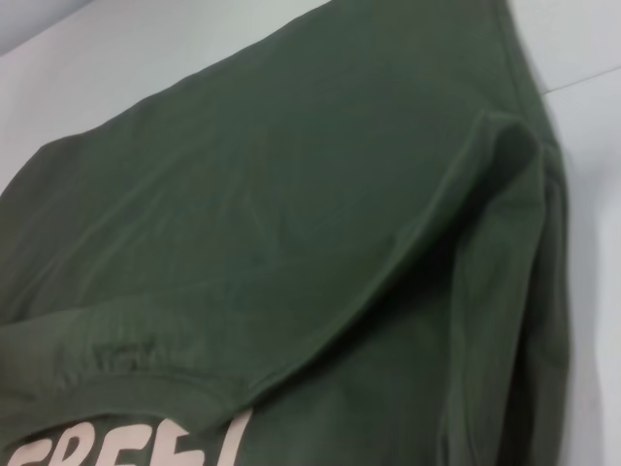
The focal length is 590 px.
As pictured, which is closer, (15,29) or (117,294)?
(117,294)

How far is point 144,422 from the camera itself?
1.030 ft

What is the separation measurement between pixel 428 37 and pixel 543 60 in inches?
3.73

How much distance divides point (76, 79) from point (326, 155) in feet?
1.66

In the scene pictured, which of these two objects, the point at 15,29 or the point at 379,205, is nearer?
the point at 379,205

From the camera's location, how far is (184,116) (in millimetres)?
527

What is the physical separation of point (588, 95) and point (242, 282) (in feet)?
0.70

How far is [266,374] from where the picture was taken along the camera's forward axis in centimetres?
29.1

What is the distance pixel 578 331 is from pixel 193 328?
0.673 feet

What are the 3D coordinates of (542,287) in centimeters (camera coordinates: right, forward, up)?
(9.6, 25.0, -2.2)

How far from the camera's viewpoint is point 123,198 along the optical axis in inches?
19.25

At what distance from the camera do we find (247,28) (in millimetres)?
583

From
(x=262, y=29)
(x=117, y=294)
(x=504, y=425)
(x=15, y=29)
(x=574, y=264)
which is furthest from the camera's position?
(x=15, y=29)

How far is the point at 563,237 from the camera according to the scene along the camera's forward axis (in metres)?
0.27

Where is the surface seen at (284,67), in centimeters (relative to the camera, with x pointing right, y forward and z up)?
(-2.6, 49.2, 14.1)

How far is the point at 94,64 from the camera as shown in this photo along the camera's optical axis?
75.4cm

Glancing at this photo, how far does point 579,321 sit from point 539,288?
2.0 cm

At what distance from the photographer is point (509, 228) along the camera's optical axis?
271 mm

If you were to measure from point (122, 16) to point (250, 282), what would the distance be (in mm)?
630

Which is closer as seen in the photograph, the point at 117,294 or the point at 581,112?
the point at 581,112

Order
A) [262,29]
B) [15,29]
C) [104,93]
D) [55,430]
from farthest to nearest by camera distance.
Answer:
[15,29]
[104,93]
[262,29]
[55,430]

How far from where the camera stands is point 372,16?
47.0 centimetres

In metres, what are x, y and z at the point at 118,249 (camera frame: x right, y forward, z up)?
(-0.148, 0.443, -0.010)
